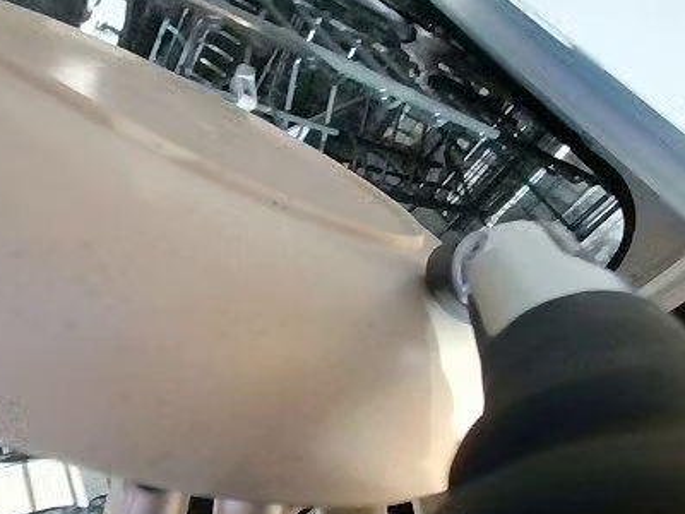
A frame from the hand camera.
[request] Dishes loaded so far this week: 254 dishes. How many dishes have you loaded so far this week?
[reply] 254 dishes.
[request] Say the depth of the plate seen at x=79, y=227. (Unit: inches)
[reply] 2.8
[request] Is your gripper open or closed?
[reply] Can't tell; the jaws aren't fully visible.
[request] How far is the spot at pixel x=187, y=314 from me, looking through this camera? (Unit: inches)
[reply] 2.9
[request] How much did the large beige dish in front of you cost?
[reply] Can't tell from the photo.
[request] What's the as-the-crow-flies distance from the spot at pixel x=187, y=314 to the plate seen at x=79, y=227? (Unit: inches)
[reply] 0.8
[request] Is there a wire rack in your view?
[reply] Yes, there is a wire rack in view.
